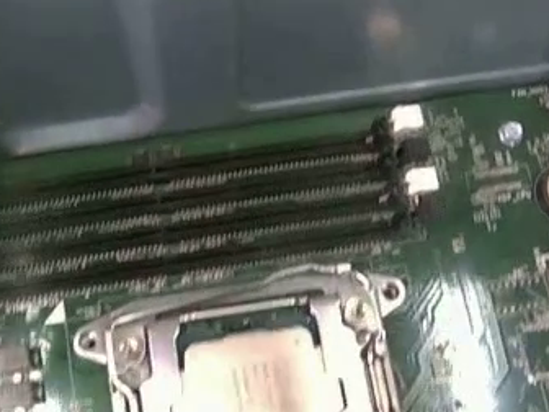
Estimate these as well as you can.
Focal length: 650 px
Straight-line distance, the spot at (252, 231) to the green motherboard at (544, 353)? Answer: 99 mm
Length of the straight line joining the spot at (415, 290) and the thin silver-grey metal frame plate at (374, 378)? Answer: 32 mm
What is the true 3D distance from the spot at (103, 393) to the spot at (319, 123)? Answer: 110 mm
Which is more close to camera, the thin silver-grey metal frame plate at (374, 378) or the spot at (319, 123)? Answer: the thin silver-grey metal frame plate at (374, 378)
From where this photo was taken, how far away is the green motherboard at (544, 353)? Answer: 201 mm
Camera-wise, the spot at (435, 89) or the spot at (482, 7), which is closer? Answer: the spot at (482, 7)
